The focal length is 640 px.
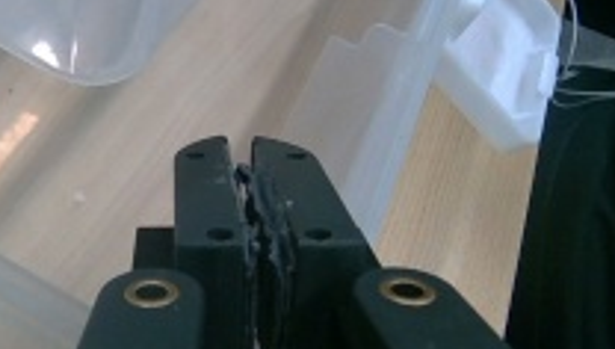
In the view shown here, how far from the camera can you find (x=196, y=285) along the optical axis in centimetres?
7.9

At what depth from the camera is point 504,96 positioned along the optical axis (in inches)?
8.38

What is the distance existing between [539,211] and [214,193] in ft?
0.837

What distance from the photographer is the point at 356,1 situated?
1.093 feet

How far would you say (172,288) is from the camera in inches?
3.07

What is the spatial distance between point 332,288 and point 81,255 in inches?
5.49

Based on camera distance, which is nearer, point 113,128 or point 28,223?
point 28,223

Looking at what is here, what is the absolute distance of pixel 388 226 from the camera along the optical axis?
257 millimetres

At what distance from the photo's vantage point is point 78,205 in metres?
0.212

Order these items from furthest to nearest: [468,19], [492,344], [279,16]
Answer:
[279,16], [468,19], [492,344]

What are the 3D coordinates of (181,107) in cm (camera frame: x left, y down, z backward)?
(5.0, -2.7, -25.4)

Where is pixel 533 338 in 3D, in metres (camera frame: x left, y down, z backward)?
(-0.093, 0.069, -0.285)

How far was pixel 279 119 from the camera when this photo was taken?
10.59 inches

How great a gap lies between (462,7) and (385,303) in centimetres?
12.0

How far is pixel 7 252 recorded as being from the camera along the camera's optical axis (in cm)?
19.3

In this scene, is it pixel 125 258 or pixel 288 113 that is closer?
pixel 125 258

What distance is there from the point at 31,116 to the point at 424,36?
14.2 centimetres

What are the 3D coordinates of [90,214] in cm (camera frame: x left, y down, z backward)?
(7.4, 1.4, -21.1)

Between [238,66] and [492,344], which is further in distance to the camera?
[238,66]

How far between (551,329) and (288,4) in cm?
18.5

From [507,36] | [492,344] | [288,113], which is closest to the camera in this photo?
[492,344]

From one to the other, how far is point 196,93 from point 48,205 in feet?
0.265

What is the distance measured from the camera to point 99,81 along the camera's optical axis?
0.244 metres
